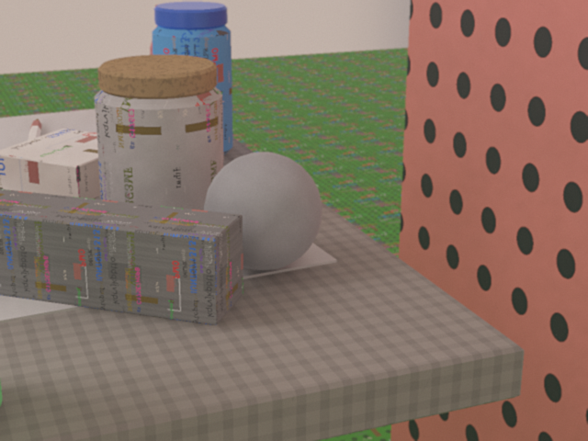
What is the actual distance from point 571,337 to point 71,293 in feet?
1.515

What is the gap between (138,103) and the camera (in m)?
0.583

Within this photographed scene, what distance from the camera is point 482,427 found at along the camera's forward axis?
3.140 ft

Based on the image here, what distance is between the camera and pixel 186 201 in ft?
1.985

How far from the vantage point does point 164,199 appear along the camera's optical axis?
0.600 metres

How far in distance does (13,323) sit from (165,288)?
80 mm

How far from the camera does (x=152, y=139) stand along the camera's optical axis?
0.587 metres

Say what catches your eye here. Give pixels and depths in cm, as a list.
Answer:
- jar (159, 130): 58.5 cm
- ball (268, 207): 51.7 cm

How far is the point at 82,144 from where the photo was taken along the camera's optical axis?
27.75 inches

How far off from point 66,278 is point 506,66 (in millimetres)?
485

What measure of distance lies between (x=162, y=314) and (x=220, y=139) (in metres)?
0.163

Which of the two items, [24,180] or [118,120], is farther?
[24,180]

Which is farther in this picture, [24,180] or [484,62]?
[484,62]

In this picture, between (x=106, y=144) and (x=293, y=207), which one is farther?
(x=106, y=144)

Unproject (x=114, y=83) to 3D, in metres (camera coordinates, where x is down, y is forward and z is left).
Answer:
(-0.083, 0.586, 0.108)

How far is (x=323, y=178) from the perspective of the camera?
326.6 centimetres

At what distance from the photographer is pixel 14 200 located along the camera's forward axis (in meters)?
0.525

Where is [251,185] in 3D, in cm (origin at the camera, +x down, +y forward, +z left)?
(-1.9, 52.0, 2.3)
